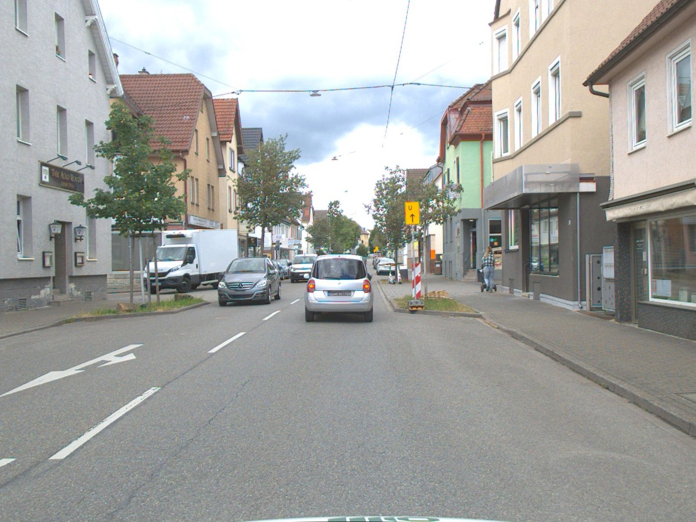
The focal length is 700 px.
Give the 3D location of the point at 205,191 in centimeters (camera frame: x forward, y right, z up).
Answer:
(4512, -920, 428)

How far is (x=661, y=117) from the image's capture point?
41.9 ft

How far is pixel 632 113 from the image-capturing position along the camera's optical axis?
46.9ft

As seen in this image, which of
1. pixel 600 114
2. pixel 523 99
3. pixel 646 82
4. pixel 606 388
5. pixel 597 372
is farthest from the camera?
pixel 523 99

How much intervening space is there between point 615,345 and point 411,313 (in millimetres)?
8281

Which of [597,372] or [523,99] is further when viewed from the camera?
[523,99]

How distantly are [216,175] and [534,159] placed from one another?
98.7ft

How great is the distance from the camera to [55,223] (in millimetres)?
22875

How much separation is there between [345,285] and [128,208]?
26.7 feet

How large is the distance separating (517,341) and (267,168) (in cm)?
3260

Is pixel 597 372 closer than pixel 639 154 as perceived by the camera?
Yes

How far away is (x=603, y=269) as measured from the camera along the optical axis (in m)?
17.7

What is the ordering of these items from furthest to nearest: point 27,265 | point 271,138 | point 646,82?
point 271,138, point 27,265, point 646,82

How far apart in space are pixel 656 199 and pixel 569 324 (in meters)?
3.38

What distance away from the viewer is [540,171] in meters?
18.3

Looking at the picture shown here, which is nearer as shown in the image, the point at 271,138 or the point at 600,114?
the point at 600,114

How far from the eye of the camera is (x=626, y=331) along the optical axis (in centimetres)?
1315

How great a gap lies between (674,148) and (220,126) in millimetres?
44213

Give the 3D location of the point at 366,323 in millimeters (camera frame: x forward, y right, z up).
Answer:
(16308, 437, -1384)

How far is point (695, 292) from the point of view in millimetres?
12381

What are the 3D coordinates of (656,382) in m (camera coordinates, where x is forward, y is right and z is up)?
(8.11, 3.56, -1.34)

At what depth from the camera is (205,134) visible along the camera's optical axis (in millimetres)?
45647

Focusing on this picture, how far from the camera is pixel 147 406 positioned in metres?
7.08
